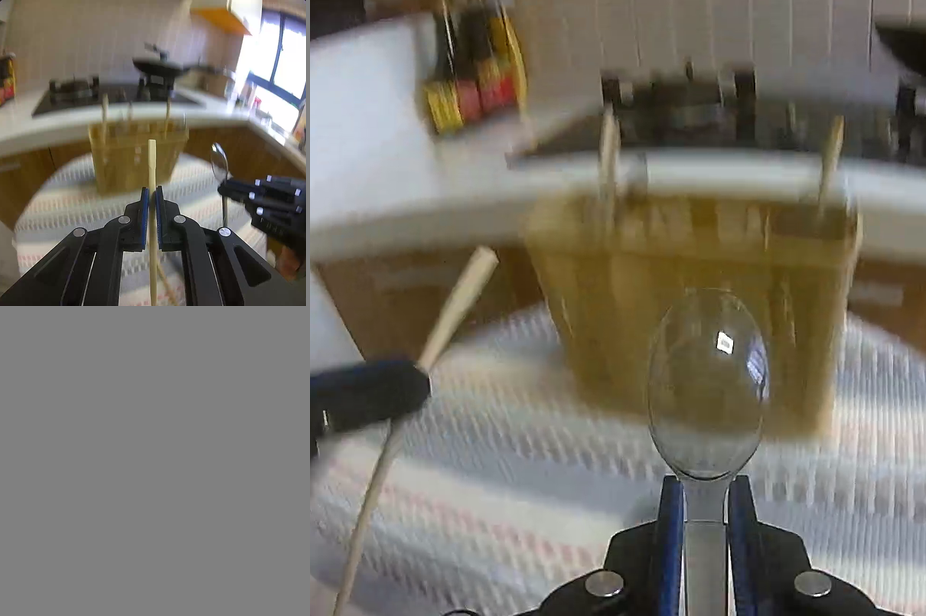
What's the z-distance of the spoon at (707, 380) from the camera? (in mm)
In this image, the depth of the spoon at (707, 380) is roughly 114 mm.
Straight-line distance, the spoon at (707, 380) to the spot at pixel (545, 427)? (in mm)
A string stretched from the spoon at (707, 380) to the spot at pixel (545, 427) would measure 250 mm.
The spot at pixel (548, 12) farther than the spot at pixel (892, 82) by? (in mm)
From the viewpoint, the spot at pixel (548, 12) is farther than the spot at pixel (892, 82) by approximately 134 mm.
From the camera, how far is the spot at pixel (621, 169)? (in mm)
The image puts the spot at pixel (621, 169) at a depth of 440 mm.
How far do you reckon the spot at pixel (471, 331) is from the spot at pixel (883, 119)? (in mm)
The segment joining the spot at pixel (471, 331) and the spot at pixel (883, 119) has a length of 634 mm.
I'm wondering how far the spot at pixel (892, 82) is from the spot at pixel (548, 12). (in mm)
A string stretched from the spot at pixel (548, 12) to the spot at pixel (892, 82) would measure 710 mm.
